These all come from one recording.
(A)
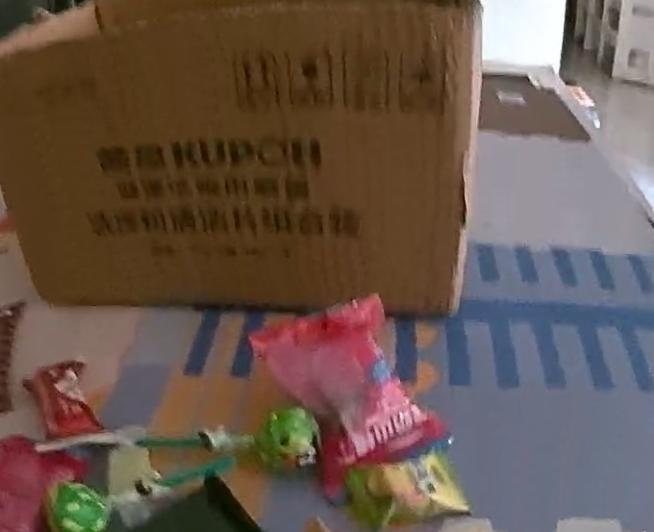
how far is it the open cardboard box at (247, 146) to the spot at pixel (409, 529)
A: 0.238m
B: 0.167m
B
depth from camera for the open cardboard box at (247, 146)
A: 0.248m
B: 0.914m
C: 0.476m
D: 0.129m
A
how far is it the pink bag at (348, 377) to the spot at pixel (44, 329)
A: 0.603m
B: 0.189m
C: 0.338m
B
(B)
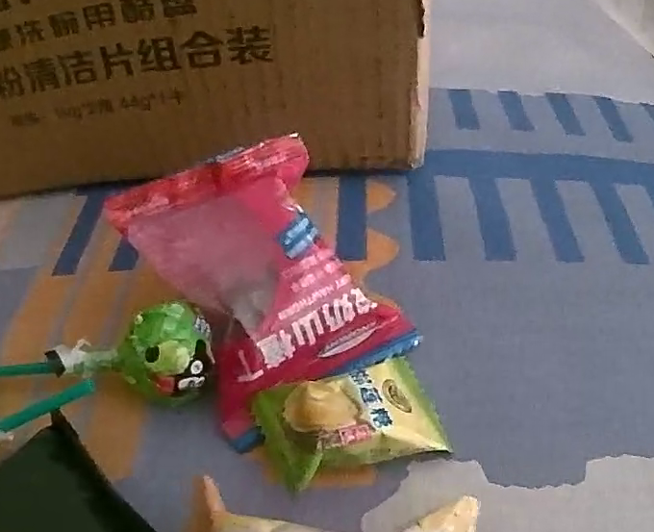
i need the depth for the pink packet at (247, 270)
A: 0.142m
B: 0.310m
A
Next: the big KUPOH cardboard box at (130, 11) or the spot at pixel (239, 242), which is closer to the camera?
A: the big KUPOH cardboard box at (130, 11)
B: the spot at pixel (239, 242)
B
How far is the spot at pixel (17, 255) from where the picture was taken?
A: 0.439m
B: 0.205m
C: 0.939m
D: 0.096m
B
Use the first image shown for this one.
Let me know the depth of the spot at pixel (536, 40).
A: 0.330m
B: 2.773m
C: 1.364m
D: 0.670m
C
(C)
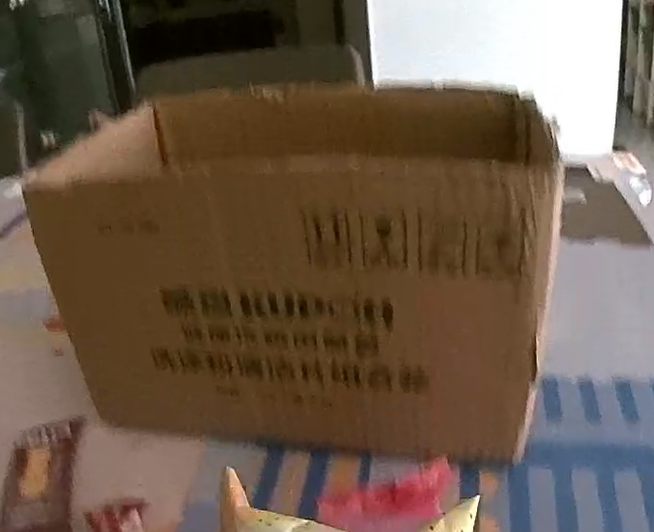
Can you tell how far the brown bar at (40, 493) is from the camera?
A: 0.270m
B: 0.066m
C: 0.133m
A
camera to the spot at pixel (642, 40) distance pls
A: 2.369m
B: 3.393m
B
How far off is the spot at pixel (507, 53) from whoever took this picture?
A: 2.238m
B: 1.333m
B
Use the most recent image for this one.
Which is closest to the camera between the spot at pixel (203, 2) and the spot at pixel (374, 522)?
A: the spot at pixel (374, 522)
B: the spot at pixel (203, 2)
A
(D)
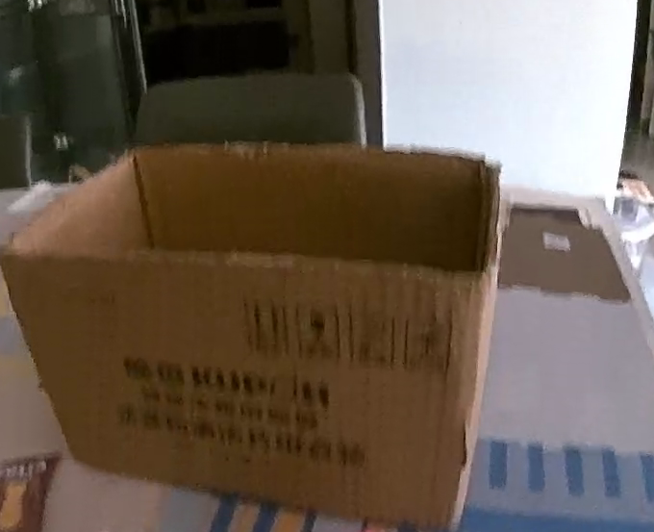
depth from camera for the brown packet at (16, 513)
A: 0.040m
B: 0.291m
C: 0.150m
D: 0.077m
B
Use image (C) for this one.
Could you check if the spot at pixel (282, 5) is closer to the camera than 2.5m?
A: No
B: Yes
B
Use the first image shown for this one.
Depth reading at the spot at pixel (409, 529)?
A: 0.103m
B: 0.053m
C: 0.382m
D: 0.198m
D
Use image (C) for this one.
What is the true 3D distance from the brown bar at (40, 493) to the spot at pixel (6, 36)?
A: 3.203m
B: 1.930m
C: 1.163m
B
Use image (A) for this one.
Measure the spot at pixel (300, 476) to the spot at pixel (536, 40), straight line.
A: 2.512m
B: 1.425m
B
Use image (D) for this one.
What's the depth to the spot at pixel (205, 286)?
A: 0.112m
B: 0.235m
B
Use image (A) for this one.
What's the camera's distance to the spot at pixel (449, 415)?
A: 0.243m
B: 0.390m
A
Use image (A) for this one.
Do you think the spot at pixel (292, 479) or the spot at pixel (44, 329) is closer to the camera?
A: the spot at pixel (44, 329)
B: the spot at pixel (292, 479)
B
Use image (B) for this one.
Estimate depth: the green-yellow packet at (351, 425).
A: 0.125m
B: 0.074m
A
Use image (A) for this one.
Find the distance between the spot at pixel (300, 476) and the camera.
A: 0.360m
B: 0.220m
B
